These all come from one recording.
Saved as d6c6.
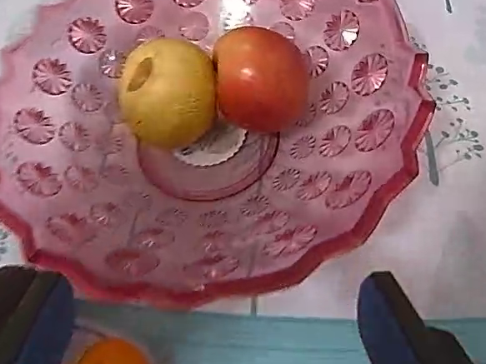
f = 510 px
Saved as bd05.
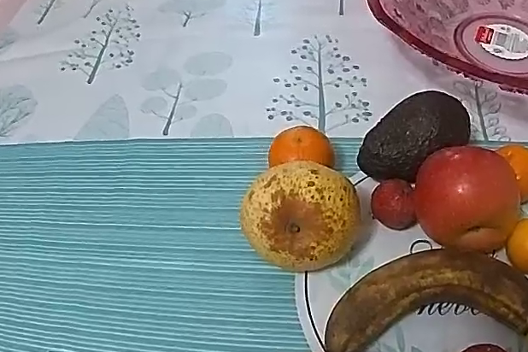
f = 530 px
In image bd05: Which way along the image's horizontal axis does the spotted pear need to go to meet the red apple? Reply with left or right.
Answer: Right.
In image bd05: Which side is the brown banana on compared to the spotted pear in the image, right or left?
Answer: Right.
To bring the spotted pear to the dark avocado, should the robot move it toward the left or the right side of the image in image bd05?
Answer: Right.
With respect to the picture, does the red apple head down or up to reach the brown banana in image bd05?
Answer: Down.
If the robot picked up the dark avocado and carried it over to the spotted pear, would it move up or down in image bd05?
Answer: Down.
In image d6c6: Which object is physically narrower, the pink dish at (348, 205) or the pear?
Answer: The pear.
